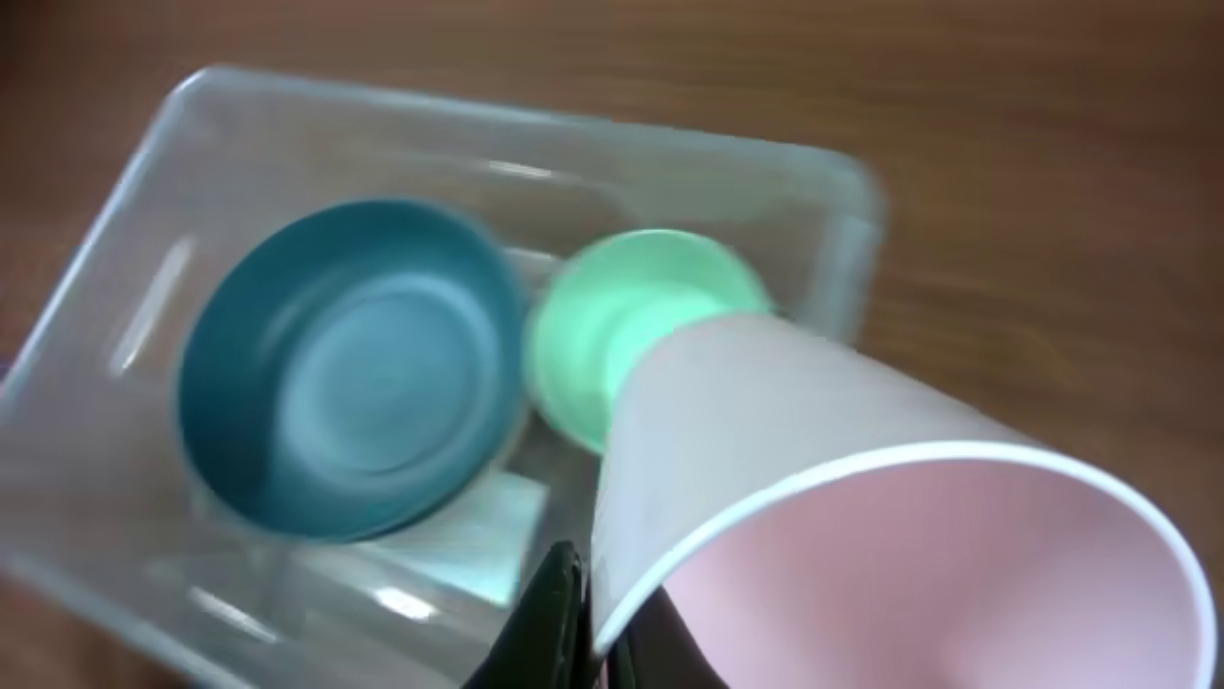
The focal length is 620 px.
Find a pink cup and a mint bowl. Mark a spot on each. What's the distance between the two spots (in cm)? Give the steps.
Pink cup: at (861, 500), depth ≈ 15.0 cm
Mint bowl: at (622, 345), depth ≈ 35.9 cm
Gap in the image plane ≈ 6.4 cm
Depth gap = 35.9 - 15.0 = 20.9 cm
Distance = sqrt(gap in the image plane^2 + depth gap^2) = sqrt(6.4^2 + 20.9^2) = 21.9 cm
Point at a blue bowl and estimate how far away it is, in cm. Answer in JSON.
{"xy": [354, 364], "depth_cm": 39.6}
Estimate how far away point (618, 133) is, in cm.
27.7
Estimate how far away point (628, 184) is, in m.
0.310
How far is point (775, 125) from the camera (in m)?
0.413
